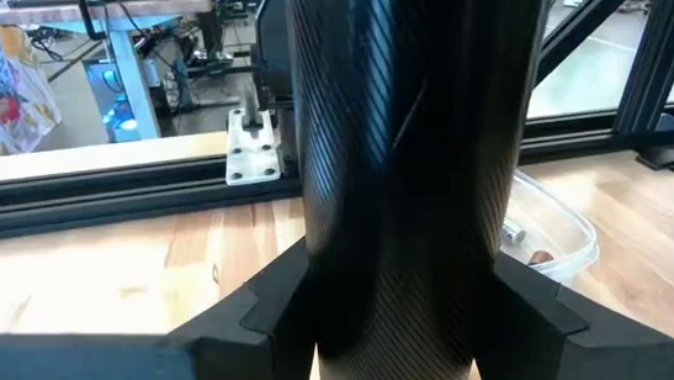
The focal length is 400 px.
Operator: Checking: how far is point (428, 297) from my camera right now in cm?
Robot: 7.2 centimeters
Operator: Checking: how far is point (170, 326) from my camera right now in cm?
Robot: 24.6 centimeters
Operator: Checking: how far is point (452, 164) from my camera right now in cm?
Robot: 6.1 centimeters
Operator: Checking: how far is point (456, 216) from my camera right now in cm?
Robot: 6.5 centimeters
